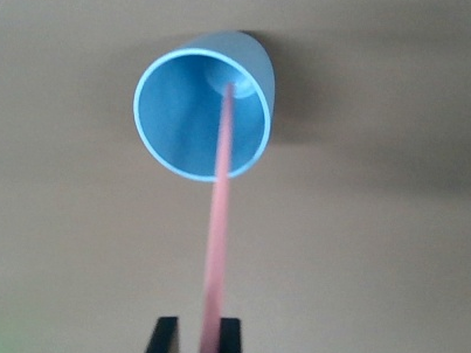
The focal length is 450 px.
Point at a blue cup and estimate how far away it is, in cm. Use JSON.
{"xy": [179, 91], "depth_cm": 31.5}
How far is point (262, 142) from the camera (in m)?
0.251
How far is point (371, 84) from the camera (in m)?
0.329
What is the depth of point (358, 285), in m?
0.424
